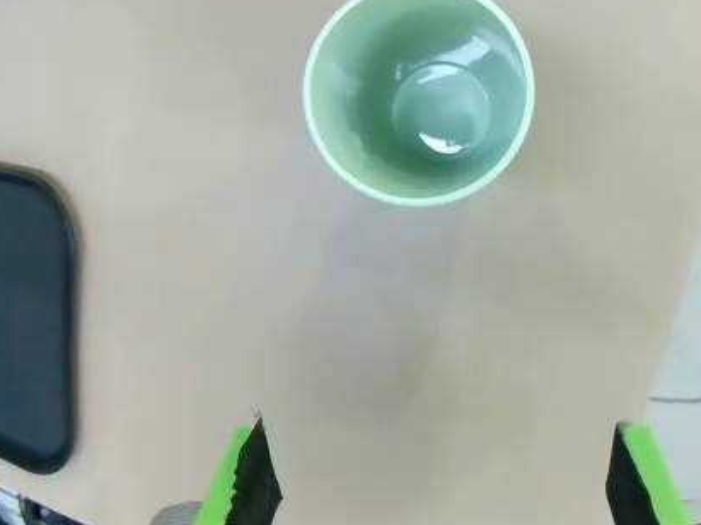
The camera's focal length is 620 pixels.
closer one (point [191, 491], point [691, 459]) = Point [191, 491]
point [91, 92] z-depth = 42 centimeters
camera depth of point [515, 432] = 41 centimeters
point-to-point distance point [515, 432]–point [691, 459] = 110 centimeters
depth of point [360, 50] = 27 centimeters
point [365, 120] vs point [178, 123] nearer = Point [365, 120]
spatial distance point [360, 50] to point [191, 491] = 37 centimeters
